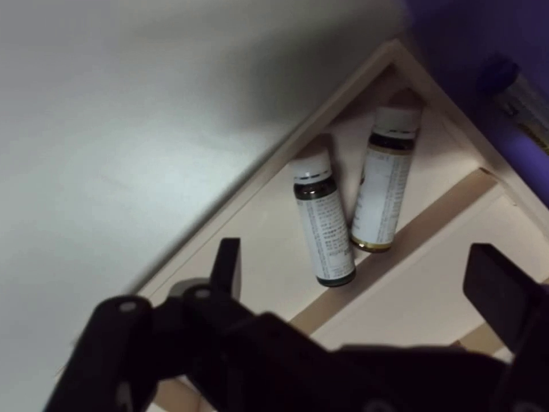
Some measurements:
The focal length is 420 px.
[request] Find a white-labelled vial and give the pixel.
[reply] (329, 235)
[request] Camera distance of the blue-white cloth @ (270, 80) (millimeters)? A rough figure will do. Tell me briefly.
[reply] I can't spot any blue-white cloth.
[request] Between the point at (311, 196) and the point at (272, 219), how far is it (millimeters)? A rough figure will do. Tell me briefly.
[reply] Just about 35 millimetres.
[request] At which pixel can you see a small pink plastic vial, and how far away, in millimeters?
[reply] I can't answer that: there isn't a small pink plastic vial in the photo.
